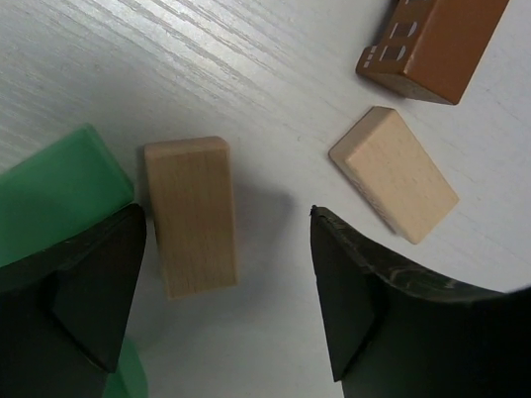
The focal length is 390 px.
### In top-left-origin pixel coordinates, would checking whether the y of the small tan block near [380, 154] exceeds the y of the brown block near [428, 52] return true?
yes

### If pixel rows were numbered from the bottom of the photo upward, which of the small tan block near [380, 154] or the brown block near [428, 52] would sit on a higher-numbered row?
the brown block

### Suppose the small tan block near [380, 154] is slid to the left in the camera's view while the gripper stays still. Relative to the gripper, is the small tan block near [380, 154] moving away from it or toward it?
toward it

